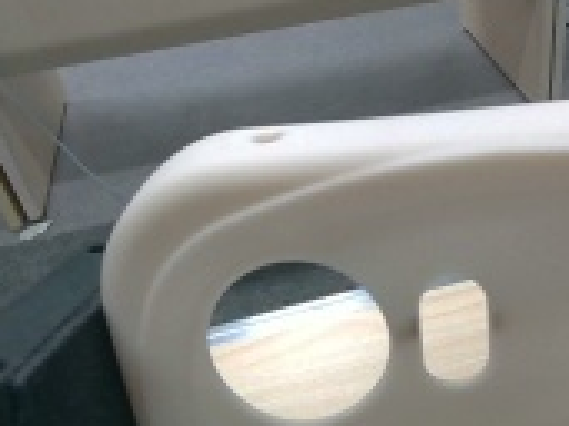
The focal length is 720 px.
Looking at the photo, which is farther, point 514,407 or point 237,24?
point 237,24

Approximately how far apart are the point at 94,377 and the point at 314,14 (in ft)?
5.045

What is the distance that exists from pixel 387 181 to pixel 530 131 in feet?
0.048

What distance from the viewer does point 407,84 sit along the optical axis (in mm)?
1952

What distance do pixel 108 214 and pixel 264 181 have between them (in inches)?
67.93

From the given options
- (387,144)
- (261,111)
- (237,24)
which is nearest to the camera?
(387,144)

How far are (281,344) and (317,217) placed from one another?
0.319 metres

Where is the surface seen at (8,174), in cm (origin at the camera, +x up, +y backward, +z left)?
(8.4, -171.4, 58.3)

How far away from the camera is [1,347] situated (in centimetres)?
7.4

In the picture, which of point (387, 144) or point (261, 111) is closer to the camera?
point (387, 144)

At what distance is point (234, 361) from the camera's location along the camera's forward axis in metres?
0.380

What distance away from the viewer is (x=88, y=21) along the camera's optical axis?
153.8 cm

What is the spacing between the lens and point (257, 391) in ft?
1.163

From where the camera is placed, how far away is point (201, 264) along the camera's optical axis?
0.074 m

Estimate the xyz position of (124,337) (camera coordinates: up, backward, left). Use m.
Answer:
(-0.013, -0.080, 0.016)

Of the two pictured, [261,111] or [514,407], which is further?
[261,111]

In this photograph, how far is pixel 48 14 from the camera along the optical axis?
1522mm

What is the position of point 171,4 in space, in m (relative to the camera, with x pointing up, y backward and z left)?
(0.420, -1.524, 0.218)

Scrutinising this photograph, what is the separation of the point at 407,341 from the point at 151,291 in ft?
0.086

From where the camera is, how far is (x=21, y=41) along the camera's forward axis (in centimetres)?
155.8

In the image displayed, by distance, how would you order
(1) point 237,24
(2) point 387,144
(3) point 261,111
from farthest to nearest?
(3) point 261,111 → (1) point 237,24 → (2) point 387,144

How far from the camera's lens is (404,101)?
73.98 inches
